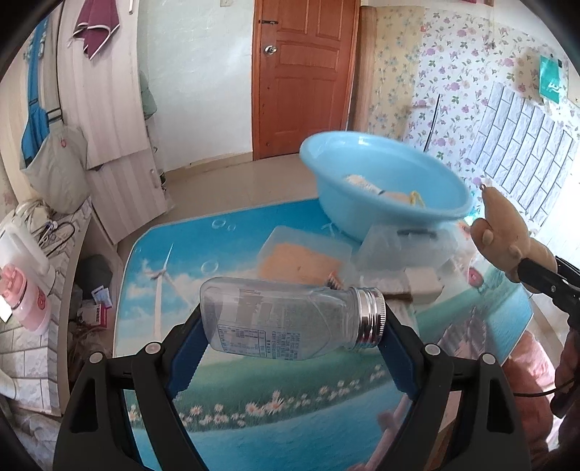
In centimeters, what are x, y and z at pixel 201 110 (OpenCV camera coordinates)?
(-58.4, -86.5, 118.6)

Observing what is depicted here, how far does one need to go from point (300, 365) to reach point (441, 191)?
313 mm

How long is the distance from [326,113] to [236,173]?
0.91m

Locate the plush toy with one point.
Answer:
[504, 232]

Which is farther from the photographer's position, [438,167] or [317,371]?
[438,167]

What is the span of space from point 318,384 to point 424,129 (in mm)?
1647

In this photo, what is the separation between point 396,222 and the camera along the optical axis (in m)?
0.21

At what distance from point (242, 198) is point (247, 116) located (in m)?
0.64

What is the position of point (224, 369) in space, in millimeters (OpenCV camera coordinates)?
(-56, 107, 160)

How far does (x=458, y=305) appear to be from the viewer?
207 mm

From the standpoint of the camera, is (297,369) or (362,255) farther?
(362,255)

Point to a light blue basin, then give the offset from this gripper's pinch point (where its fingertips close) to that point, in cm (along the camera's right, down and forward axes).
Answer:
(384, 181), offset (16.6, -14.3, 23.0)

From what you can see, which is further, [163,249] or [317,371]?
[163,249]

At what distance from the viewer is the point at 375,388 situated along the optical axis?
14.9cm

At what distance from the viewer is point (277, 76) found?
4.045 ft

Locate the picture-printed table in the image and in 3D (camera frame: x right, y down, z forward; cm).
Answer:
[217, 398], at (-5.9, 12.6, 14.0)

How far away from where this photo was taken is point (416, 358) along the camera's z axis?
0.06 m

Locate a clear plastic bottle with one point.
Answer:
(283, 319)

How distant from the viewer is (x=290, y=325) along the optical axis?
9.3 cm

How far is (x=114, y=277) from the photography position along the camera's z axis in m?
0.74

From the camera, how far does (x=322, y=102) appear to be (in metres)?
1.53
